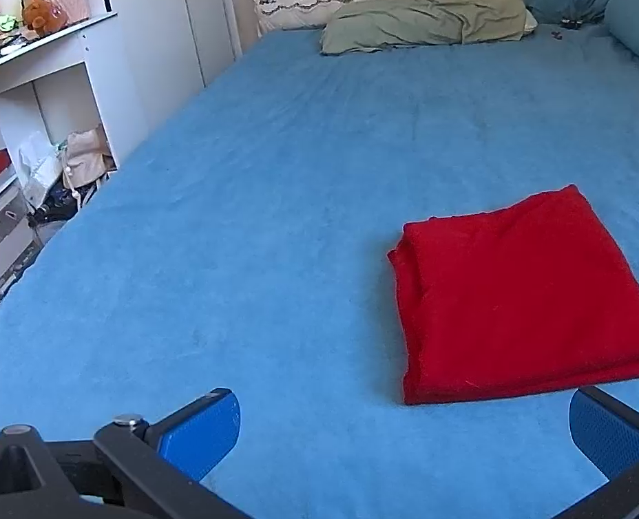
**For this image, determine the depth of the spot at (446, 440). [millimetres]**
about 344mm

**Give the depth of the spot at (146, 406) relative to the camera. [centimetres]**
about 43.1cm

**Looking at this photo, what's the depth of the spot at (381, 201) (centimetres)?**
about 65.8cm

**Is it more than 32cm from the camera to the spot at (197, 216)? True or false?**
true

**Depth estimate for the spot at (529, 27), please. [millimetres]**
about 1310mm

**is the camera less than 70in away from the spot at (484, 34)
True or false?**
true

